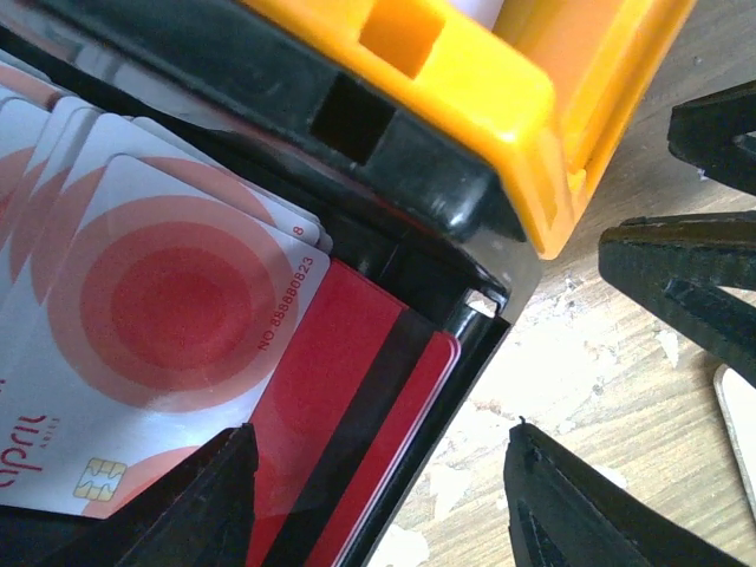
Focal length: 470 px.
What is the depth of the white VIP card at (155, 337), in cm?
11.0
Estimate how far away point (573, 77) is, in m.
0.086
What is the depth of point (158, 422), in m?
0.109
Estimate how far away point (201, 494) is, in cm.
7.1
